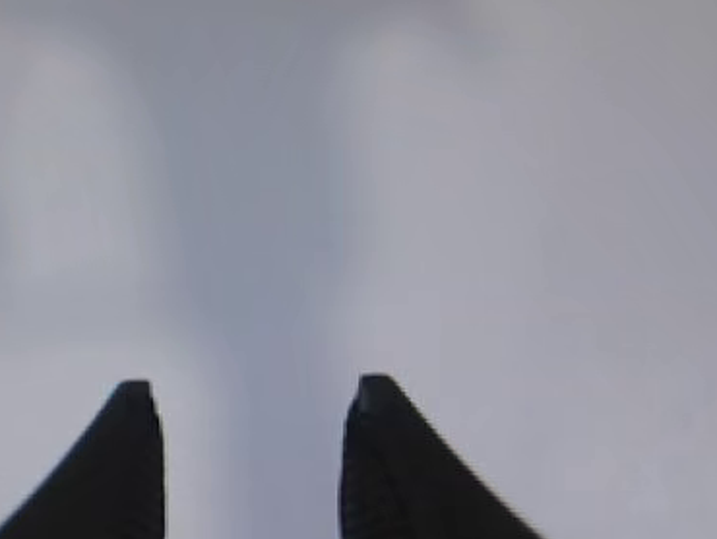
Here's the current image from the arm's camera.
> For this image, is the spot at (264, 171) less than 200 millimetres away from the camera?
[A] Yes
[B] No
B
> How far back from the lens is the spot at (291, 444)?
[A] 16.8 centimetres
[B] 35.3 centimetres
B
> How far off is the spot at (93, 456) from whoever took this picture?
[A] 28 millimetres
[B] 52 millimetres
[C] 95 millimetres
C
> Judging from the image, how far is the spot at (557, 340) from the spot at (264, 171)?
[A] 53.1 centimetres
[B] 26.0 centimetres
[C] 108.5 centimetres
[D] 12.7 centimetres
D
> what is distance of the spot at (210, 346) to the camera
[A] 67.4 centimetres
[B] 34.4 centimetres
B
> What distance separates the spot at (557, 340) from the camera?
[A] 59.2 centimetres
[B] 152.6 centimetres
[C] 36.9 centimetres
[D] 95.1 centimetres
C
